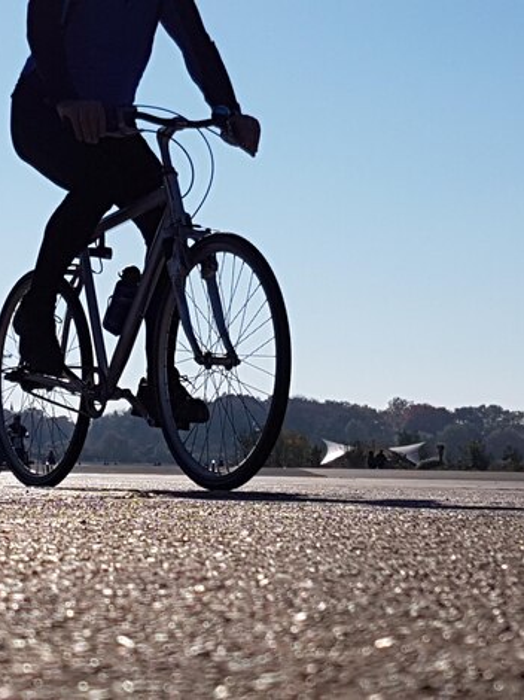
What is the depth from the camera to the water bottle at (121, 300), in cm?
632.4
